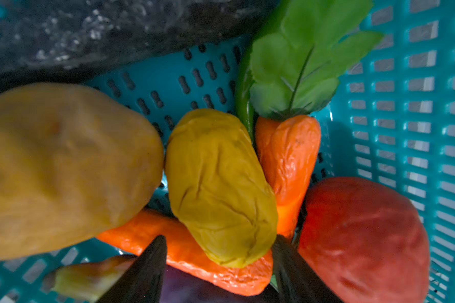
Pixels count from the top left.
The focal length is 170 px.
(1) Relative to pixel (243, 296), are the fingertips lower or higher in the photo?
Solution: Higher.
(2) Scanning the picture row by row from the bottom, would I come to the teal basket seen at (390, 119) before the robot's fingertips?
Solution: Nope.
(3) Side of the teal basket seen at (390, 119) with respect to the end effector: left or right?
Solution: Right.
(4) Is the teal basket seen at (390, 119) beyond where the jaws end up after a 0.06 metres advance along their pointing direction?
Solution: Nope
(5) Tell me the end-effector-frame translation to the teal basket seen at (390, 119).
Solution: 0.097 metres right / 0.057 metres up / 0.030 metres forward.
